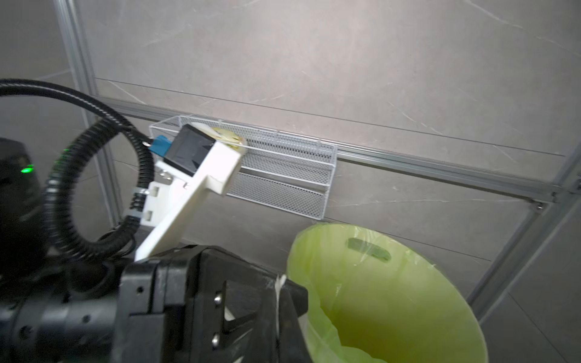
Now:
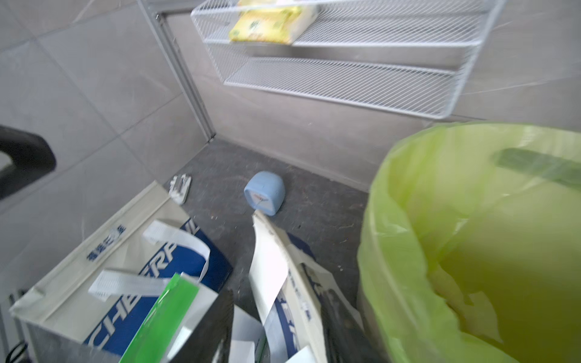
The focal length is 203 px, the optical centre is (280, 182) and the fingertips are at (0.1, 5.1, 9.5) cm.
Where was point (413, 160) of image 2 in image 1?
[308, 244]
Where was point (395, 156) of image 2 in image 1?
[299, 241]
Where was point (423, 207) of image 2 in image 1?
[317, 276]
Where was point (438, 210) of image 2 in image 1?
[325, 278]
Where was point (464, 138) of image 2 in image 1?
[331, 232]
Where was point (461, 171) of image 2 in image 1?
[333, 251]
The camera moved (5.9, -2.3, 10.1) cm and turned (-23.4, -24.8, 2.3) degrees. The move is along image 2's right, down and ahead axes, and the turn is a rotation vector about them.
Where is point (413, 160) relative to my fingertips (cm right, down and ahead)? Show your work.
Match in image 1: (308, 244)
Lens distortion: small
Without the rotation = (308, 244) rotated by (23.4, 24.8, -2.3) degrees = (409, 158)
Parallax in x = 409 - 413 = -4 px, too small to triangulate
Estimated depth ≈ 22.3 cm
Right of the camera ≈ 14.7 cm
Down from the camera ≈ -2.2 cm
Offset = (right, down, depth) - fingertips = (14.7, -2.2, 22.3) - (0.1, 5.1, 9.5) = (14.6, -7.3, 12.8) cm
Between the fingers? no
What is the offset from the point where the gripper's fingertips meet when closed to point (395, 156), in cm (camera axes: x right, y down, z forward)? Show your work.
Match in image 1: (299, 241)
Lens distortion: small
Without the rotation = (299, 241) rotated by (23.4, 24.8, -2.3) degrees = (398, 155)
Parallax in x = 398 - 395 = 3 px, too small to triangulate
Estimated depth ≈ 20.9 cm
Right of the camera ≈ 12.0 cm
Down from the camera ≈ -2.5 cm
Offset = (right, down, depth) - fingertips = (12.0, -2.5, 20.9) - (0.1, 5.1, 9.5) = (11.9, -7.6, 11.4) cm
Between the fingers? no
